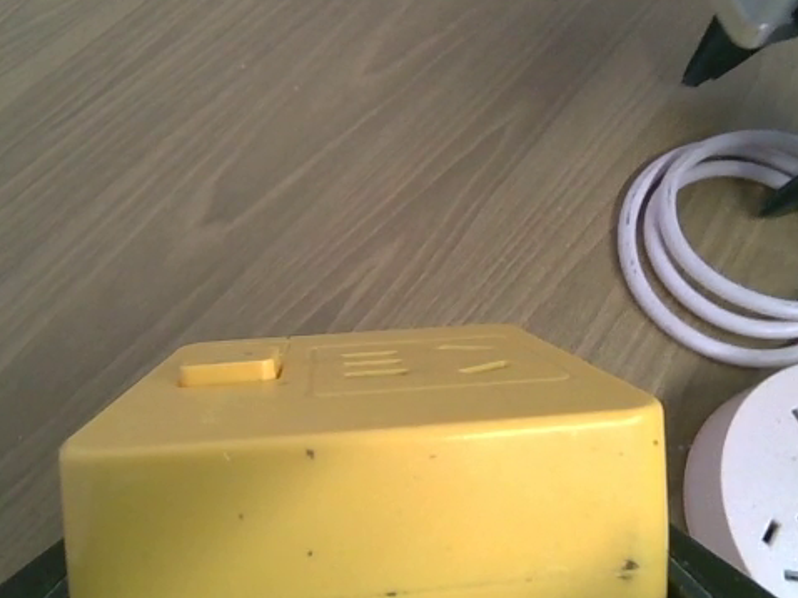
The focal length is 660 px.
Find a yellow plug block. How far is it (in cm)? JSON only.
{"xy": [374, 513], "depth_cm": 5.9}
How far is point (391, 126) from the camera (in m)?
0.305
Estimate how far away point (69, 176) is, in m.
0.294
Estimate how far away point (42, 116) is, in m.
0.309
